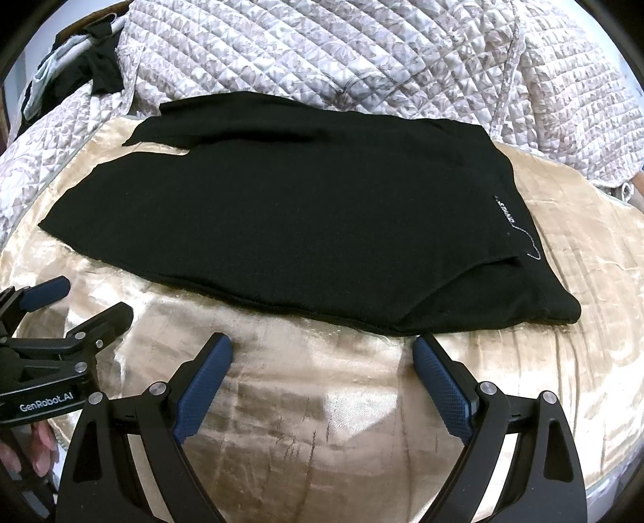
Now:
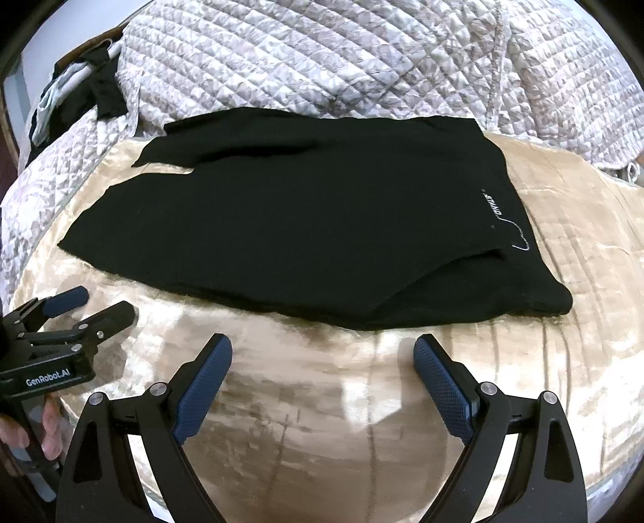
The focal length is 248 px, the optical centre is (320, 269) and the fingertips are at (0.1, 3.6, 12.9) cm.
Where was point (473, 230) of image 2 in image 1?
[490, 236]
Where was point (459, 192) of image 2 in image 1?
[473, 198]
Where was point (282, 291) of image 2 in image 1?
[296, 289]
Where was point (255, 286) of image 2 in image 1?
[265, 281]
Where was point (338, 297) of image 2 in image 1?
[361, 299]
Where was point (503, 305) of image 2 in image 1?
[523, 313]
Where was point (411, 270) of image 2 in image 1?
[436, 273]
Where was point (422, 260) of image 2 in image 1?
[446, 263]
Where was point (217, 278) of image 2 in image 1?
[220, 270]
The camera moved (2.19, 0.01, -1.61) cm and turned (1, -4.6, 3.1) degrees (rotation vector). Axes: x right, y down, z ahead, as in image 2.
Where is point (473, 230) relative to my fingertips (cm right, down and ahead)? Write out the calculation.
Match in image 1: (490, 236)
Lens distortion: too large to triangulate
Depth ≈ 15.1 cm
Right of the camera ≈ 10.9 cm
Down from the camera ≈ -2.8 cm
From the fingertips = (right, down, depth) - fingertips = (10.9, -2.8, 15.1) - (0.1, 3.6, 12.9) = (10.8, -6.4, 2.2) cm
Between the fingers? no
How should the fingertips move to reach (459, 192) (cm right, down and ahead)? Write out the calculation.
Match in image 1: (473, 198)
Lens distortion: too large to triangulate
Depth ≈ 18.3 cm
Right of the camera ≈ 12.1 cm
Down from the camera ≈ -6.7 cm
From the fingertips = (right, down, depth) - fingertips = (12.1, -6.7, 18.3) - (0.1, 3.6, 12.9) = (12.0, -10.3, 5.4) cm
Between the fingers? no
